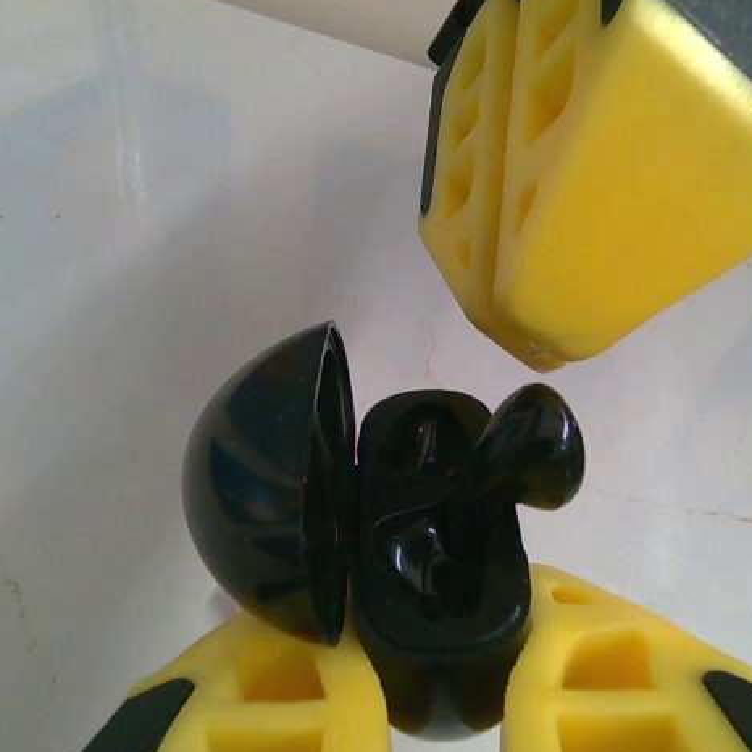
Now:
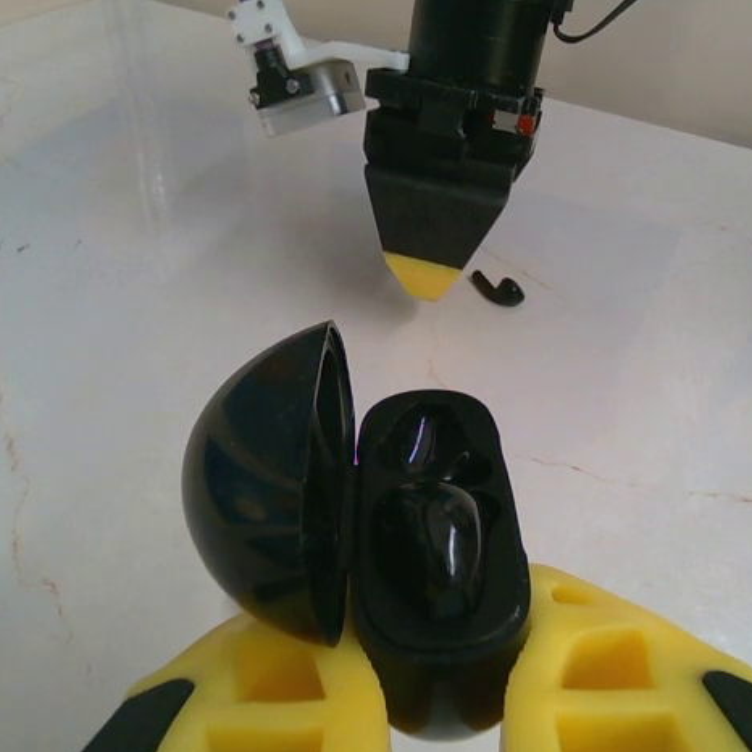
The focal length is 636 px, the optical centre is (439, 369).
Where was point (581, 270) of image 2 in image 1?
hidden
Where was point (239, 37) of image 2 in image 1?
moved
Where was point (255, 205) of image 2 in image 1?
[246, 191]
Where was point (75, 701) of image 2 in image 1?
[36, 715]
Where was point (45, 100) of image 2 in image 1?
[25, 67]
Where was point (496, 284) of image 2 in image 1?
hidden
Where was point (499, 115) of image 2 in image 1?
moved
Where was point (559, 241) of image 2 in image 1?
hidden
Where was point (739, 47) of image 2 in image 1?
hidden
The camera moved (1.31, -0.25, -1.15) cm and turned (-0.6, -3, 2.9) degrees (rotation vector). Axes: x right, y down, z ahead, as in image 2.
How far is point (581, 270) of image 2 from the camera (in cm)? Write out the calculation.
In image 1: hidden, so can't triangulate
Estimated depth ≈ 37.7 cm
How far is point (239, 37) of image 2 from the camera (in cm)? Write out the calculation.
In image 1: it moved, so can't triangulate
Estimated depth ≈ 26.4 cm
